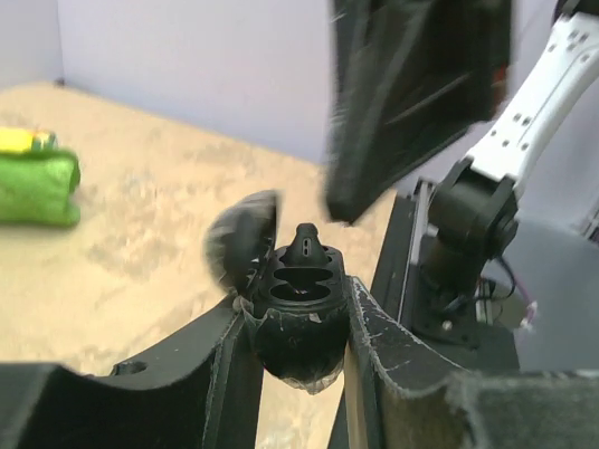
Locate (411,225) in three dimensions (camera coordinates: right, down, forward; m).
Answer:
(0.168, 0.001, 0.643)

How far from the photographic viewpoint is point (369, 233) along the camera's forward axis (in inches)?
23.46

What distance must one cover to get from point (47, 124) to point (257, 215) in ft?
2.324

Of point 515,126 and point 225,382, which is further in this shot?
point 515,126

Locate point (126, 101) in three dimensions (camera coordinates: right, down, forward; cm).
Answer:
(-33.9, -24.4, 87.2)

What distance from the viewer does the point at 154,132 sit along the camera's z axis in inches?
29.26

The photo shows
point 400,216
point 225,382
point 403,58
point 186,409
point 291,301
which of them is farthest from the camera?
point 400,216

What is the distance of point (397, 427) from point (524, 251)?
2.125 ft

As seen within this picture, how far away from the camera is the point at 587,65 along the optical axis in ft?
1.339

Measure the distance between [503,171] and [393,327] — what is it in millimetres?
378

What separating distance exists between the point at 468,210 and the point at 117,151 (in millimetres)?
510

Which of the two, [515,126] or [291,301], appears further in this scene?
[515,126]

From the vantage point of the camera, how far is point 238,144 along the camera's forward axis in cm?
76.6

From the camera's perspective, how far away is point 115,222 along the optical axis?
0.516 meters

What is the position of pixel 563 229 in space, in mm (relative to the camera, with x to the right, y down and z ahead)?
(442, 9, 697)

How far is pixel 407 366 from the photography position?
0.240ft

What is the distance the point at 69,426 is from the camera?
39mm

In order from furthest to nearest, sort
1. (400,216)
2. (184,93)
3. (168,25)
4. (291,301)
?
(184,93)
(168,25)
(400,216)
(291,301)

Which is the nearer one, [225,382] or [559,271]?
[225,382]

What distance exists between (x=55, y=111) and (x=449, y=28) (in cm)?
75.3

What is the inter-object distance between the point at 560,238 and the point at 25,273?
28.28 inches

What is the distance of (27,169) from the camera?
0.457m

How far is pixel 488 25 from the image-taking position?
156 millimetres
